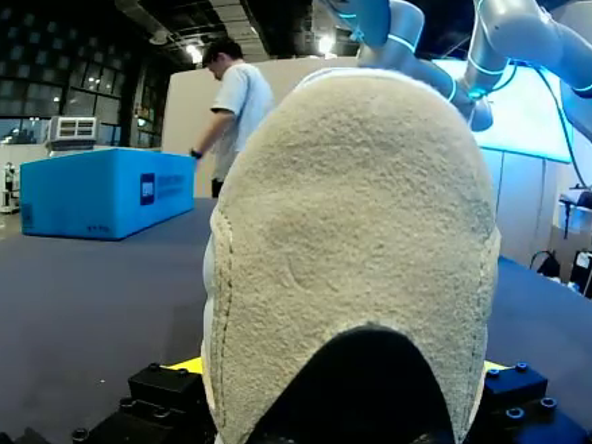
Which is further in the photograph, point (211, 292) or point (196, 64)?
point (196, 64)

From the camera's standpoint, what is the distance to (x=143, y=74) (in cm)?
509.2

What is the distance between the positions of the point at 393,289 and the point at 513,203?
269.9 cm

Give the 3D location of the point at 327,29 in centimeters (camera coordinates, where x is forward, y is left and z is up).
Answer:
(459.2, -43.8, 374.7)

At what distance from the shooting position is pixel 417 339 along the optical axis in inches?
1.90

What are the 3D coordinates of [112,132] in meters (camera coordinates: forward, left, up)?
(5.011, 4.007, 1.949)

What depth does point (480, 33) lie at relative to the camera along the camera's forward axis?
341mm

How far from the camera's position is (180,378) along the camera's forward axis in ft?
0.233

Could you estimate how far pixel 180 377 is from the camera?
0.237 ft

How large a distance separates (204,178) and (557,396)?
8.911ft

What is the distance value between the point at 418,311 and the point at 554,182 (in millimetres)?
3120

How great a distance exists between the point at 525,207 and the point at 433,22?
407.0 cm

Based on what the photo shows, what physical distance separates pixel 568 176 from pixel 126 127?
7393mm

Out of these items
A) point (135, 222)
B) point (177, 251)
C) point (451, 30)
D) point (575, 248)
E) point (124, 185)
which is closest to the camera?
point (177, 251)

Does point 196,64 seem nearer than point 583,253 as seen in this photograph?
No

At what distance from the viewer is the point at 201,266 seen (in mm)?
305

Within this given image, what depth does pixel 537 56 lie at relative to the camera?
0.294 m

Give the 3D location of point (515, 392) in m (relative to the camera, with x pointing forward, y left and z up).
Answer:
(0.050, -0.058, -0.046)

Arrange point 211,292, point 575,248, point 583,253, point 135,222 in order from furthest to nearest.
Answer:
point 575,248, point 583,253, point 135,222, point 211,292

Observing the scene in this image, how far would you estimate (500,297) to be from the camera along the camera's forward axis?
0.758ft

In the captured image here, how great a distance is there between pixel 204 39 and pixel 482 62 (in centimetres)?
624.7

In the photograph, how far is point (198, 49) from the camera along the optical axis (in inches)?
198.88

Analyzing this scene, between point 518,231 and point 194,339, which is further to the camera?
point 518,231
